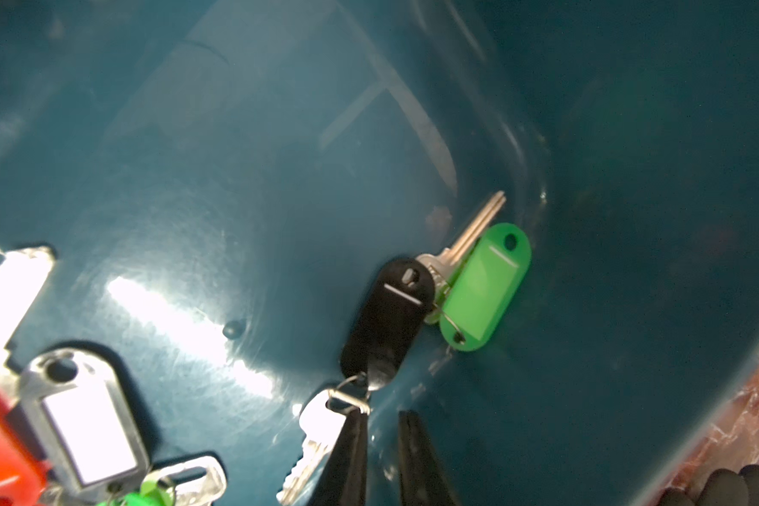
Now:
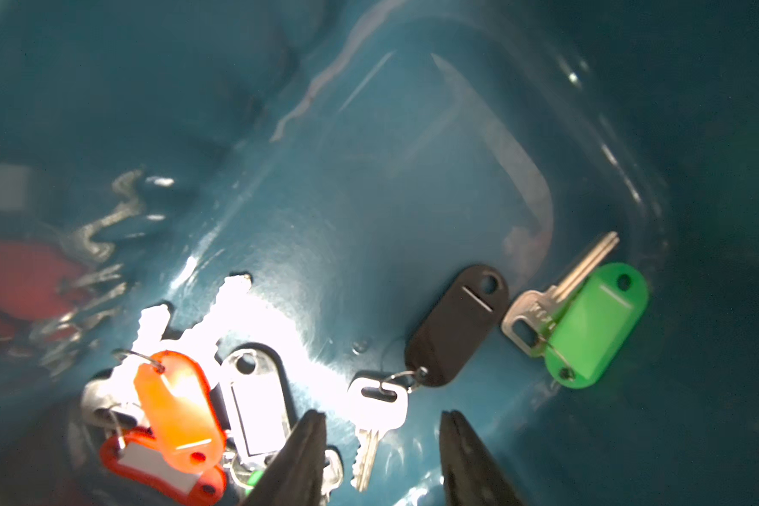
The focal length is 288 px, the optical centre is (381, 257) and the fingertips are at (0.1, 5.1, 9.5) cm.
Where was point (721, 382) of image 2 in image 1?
[585, 328]
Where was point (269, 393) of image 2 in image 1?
[104, 403]
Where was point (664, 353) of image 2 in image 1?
[542, 307]
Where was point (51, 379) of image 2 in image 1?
out of view
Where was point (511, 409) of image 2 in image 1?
[411, 378]
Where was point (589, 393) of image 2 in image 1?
[481, 353]
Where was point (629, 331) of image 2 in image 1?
[515, 290]
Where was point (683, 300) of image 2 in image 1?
[558, 254]
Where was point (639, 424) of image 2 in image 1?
[520, 376]
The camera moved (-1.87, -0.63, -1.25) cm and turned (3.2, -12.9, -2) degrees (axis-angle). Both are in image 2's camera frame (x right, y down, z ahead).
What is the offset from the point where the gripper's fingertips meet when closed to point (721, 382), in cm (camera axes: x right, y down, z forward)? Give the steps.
In image 1: (585, 328)
Lens distortion: small
With the camera's turn undone = (585, 328) rotated by (-3.2, 12.9, 2) degrees = (705, 374)
Disparity in x = 705 - 721 = -16 px
Pixels from centre = 705 - 381 = 324 px
Depth = (focal length · move right - pixels from centre · move ahead) / disparity = (288 · (-1.87) - 324 · (-1.25)) / (-16) = (-538.56 - (-405)) / (-16) = -133.56 / (-16) = 8.3 cm
Right of the camera ≈ 9.8 cm
Down from the camera ≈ 3.4 cm
From the fingertips = (right, down, depth) - fingertips = (9.8, 3.4, 8.3) - (0.1, 5.1, 9.5) = (9.7, -1.7, -1.2) cm
Is that point where the fingertips would close? no
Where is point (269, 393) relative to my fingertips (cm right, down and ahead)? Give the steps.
In image 1: (104, 403)
Lens distortion: small
With the camera's turn undone = (104, 403) rotated by (-3.2, 12.9, 2) degrees = (199, 390)
Disparity in x = 199 - 269 = -70 px
Pixels from centre = 199 - 381 = -182 px
Depth = (focal length · move right - pixels from centre · move ahead) / disparity = (288 · (-1.87) - (-182) · (-1.25)) / (-70) = (-538.56 - 227.5) / (-70) = -766.06 / (-70) = 10.9 cm
Right of the camera ≈ -4.3 cm
Down from the camera ≈ 4.8 cm
From the fingertips = (right, down, depth) - fingertips = (-4.3, 4.8, 10.9) - (0.1, 5.1, 9.5) = (-4.4, -0.3, 1.4) cm
Is that point where the fingertips would close? maybe
